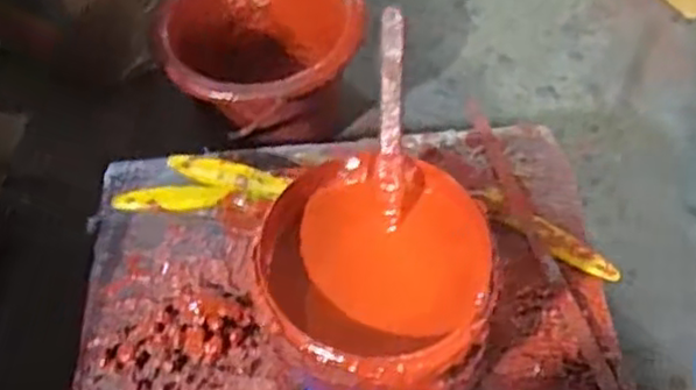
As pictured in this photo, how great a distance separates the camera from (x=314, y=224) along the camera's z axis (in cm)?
51.6

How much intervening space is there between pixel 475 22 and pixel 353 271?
62.2 centimetres

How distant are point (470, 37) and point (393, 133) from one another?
56.1 cm

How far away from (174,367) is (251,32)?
1.544 ft

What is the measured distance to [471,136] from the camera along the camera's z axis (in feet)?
2.243

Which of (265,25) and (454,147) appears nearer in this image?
(454,147)

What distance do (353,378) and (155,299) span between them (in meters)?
0.217

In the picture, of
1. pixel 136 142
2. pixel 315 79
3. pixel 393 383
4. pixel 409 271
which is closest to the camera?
pixel 393 383

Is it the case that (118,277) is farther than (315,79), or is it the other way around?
(315,79)

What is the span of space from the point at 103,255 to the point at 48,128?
1.133ft

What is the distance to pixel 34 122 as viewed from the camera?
0.913 m

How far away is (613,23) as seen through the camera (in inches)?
39.97

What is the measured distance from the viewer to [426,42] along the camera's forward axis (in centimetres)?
101.5

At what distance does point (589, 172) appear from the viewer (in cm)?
88.7

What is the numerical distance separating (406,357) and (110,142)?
660mm

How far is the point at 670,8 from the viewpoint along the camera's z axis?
40.28 inches

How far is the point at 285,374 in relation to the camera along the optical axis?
567 millimetres

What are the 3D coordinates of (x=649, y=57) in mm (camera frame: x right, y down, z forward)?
(374, -170, 982)

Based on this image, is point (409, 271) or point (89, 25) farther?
point (89, 25)

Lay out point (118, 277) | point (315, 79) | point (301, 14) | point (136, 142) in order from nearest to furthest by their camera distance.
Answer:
point (118, 277), point (315, 79), point (301, 14), point (136, 142)

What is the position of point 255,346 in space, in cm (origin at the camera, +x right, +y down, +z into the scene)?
(-6.6, 10.9, 58.1)

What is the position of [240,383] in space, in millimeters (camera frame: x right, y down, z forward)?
(-75, 132, 567)

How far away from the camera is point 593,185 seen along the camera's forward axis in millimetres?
878
